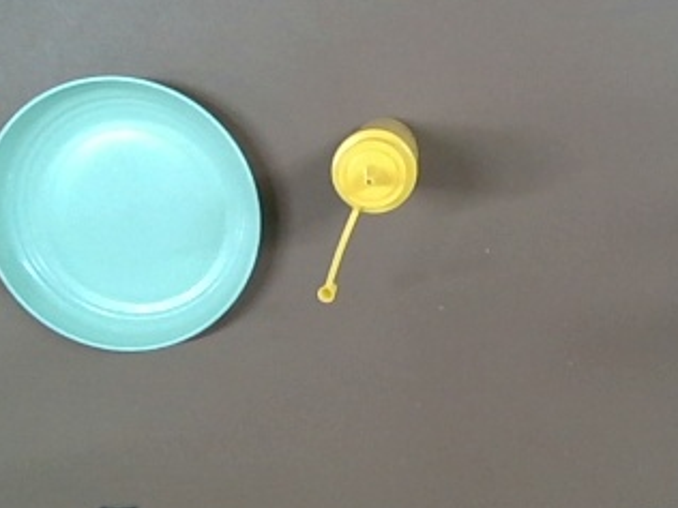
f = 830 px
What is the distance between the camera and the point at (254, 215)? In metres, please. 0.604 metres.
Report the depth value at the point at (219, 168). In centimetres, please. 61.0 centimetres.
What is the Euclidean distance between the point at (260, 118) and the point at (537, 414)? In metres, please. 0.308 metres.
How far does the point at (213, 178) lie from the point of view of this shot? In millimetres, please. 615 millimetres.
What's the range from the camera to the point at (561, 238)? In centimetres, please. 60.4 centimetres.
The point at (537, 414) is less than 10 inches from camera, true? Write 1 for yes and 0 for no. 0
